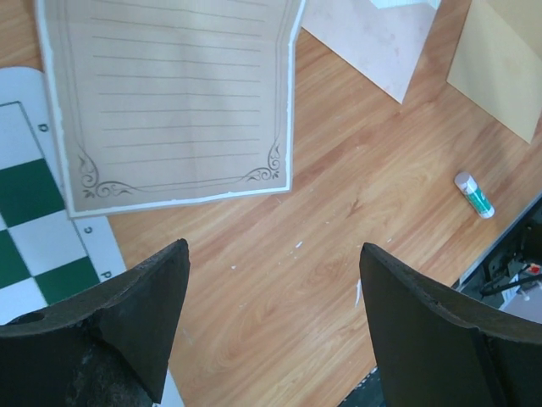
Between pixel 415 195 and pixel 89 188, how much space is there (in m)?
0.345

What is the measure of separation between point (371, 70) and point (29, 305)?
355mm

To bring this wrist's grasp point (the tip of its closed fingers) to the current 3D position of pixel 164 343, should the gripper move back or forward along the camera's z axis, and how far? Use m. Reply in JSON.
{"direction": "back", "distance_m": 0.031}

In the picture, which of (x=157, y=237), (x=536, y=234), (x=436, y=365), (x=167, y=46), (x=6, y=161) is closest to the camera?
(x=436, y=365)

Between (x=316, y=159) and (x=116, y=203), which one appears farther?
(x=316, y=159)

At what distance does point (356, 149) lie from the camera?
0.374 metres

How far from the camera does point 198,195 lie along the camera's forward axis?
302 mm

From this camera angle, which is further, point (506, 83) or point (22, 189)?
point (506, 83)

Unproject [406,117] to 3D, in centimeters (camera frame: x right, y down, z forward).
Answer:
(14.9, -9.5, 40.1)

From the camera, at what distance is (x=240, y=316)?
0.342 m

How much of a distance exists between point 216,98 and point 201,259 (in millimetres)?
133

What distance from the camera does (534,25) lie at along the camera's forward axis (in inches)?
18.52

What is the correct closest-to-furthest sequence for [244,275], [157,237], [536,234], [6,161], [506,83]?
1. [6,161]
2. [157,237]
3. [244,275]
4. [506,83]
5. [536,234]

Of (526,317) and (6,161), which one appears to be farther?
(526,317)

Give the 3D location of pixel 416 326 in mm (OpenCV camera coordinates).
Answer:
(37, 31, 91)

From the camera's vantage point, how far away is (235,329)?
1.122ft

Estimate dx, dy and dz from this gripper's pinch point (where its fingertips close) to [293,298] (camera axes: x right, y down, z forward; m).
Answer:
(0.021, 0.077, 0.219)

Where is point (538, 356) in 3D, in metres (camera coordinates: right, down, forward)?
(0.037, 0.021, 0.049)

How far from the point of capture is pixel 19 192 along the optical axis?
0.242 metres

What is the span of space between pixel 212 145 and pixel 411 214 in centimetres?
25.9

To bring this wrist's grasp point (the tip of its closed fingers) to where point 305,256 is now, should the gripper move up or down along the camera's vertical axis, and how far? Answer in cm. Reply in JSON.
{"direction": "down", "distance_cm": 3.4}

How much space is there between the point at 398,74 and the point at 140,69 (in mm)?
259

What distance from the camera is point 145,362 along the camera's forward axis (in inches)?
3.93

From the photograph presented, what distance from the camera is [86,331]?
69 millimetres

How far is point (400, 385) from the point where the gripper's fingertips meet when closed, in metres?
0.068

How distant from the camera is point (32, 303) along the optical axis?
0.840ft

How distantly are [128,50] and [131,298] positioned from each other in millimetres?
223
